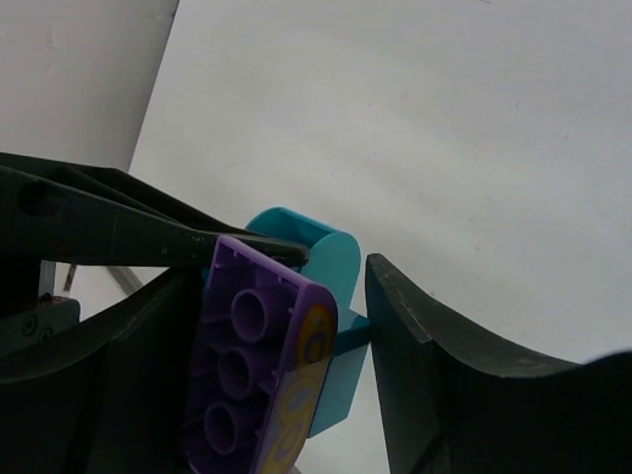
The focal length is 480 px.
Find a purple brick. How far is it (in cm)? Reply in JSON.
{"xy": [258, 377], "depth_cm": 11.1}
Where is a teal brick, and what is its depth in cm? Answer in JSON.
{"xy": [331, 268], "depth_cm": 16.3}
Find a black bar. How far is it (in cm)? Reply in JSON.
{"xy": [92, 213], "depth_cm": 11.7}
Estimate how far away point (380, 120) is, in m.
0.395
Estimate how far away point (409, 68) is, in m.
0.379
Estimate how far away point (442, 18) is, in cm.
36.2
